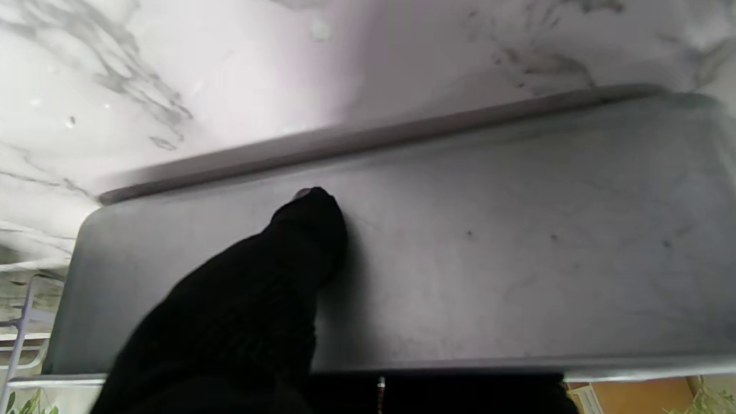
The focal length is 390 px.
the spot at <181, 24> depth value	8 centimeters
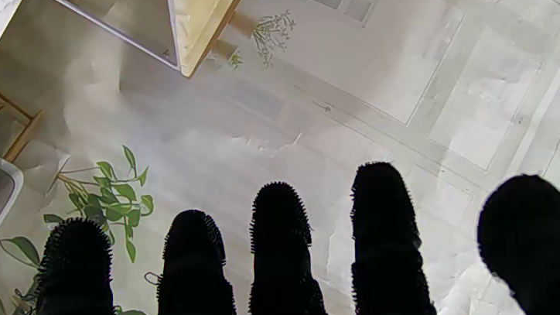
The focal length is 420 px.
the spot at <216, 206> depth value	72 centimeters
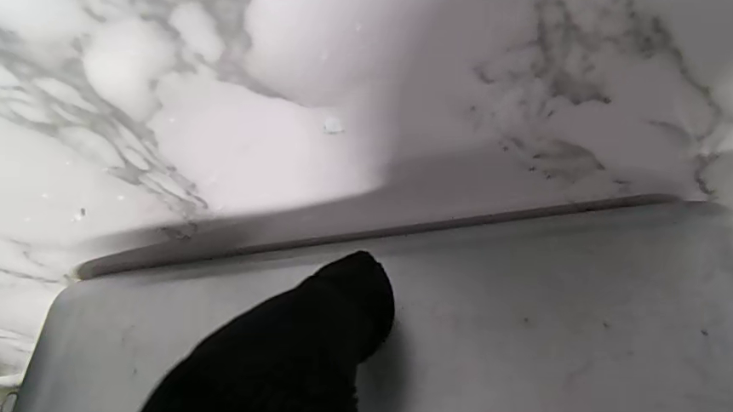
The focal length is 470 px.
the spot at <94, 332> depth value	14 centimeters
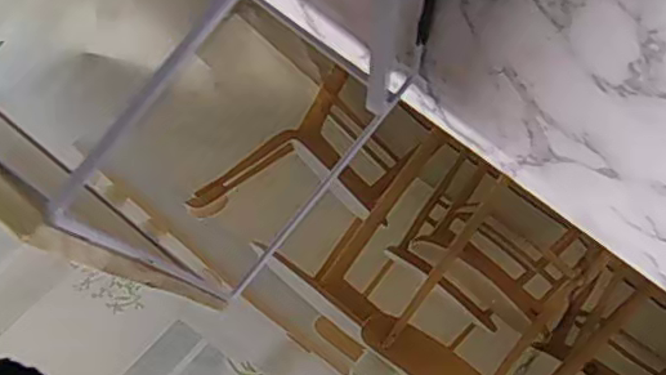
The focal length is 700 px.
the spot at <503, 192> depth value	84 centimeters
